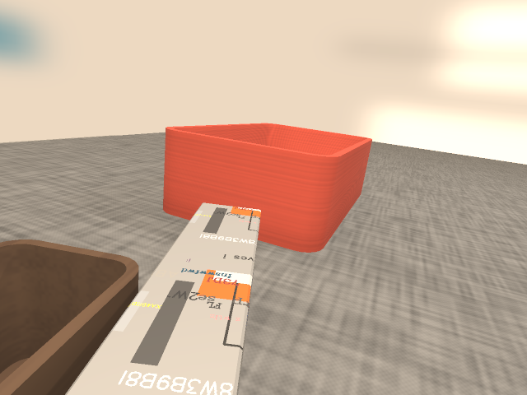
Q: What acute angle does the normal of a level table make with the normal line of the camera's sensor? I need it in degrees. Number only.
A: 74
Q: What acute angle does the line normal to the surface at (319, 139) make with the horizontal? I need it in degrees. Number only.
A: 0
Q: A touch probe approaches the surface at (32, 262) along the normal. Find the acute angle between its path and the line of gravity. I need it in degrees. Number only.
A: 90
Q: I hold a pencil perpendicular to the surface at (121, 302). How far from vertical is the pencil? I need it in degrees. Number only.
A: 90
